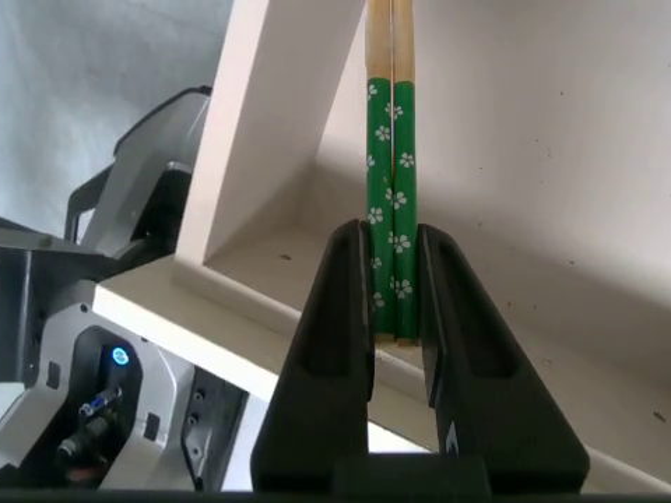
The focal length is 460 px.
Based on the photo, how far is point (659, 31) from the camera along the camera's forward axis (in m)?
0.278

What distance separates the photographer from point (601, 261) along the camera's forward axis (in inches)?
12.79

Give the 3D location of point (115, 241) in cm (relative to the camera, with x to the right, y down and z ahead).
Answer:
(-28.9, -1.4, 61.5)

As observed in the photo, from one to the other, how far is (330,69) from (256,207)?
0.111 meters

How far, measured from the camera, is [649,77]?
0.939 feet

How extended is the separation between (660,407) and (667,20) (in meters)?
0.249

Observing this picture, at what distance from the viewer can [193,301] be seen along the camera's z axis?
0.251 metres

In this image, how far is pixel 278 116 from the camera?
28.0 cm

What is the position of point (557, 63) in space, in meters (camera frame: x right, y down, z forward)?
(0.150, -0.127, 0.300)

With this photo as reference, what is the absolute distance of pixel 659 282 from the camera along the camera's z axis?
12.37 inches

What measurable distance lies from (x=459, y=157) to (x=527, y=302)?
0.125m

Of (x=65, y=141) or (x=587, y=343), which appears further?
(x=65, y=141)

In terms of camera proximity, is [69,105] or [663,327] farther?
[69,105]

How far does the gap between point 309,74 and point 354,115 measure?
0.055 m

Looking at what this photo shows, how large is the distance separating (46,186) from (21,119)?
136 millimetres

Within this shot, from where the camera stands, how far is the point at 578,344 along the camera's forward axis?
13.55 inches

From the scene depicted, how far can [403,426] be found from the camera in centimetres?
18.4

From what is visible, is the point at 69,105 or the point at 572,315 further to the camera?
the point at 69,105

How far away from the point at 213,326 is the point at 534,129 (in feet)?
0.822

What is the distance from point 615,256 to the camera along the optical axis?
0.321 m

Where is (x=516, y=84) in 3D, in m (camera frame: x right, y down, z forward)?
(0.126, -0.116, 0.311)
